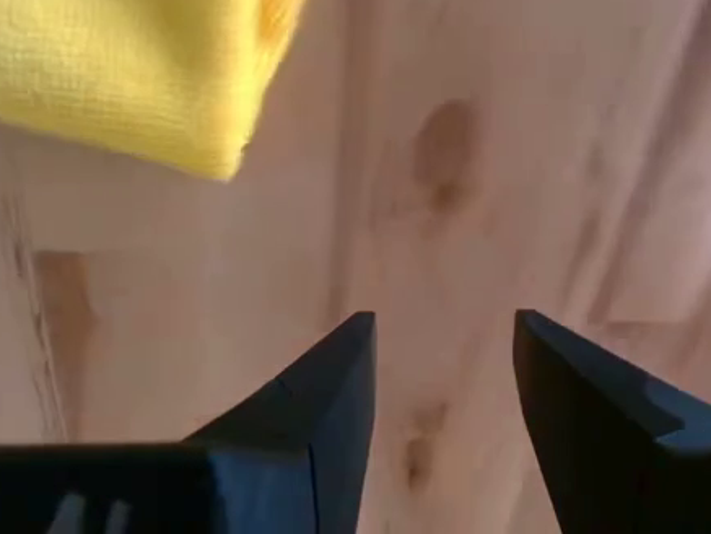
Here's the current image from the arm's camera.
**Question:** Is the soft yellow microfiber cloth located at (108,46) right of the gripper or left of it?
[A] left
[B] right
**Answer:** A

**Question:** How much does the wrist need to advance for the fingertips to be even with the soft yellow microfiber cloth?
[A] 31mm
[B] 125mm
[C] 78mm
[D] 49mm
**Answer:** A

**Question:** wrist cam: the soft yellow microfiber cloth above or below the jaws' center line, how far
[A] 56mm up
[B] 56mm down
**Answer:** A

